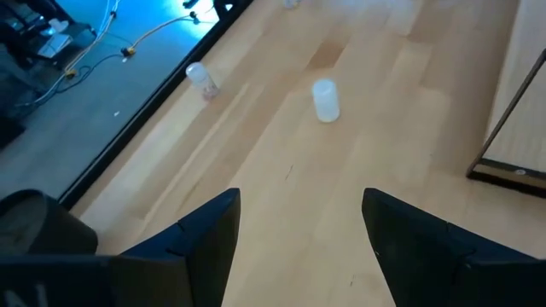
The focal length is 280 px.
distance from camera to the translucent bottle @ 325,92: 370 millimetres
the translucent bottle @ 325,92 left or right of hand: right
